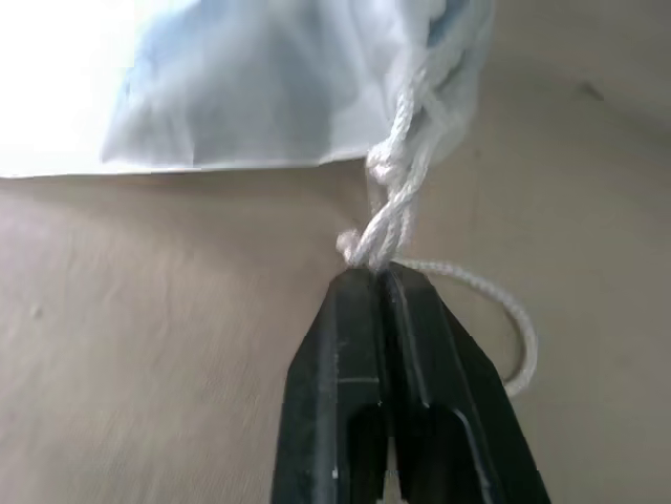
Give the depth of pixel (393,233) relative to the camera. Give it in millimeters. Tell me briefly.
Looking through the camera, pixel (393,233) is about 91 mm away.
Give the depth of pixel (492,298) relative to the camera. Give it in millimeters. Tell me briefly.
Looking through the camera, pixel (492,298) is about 113 mm away.
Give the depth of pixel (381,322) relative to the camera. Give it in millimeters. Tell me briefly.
Looking through the camera, pixel (381,322) is about 73 mm away.
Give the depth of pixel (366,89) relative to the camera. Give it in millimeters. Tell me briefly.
Looking through the camera, pixel (366,89) is about 108 mm away.
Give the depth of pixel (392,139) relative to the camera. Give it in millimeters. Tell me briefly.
Looking through the camera, pixel (392,139) is about 91 mm away.
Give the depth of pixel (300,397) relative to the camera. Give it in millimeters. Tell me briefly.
Looking through the camera, pixel (300,397) is about 60 mm away.
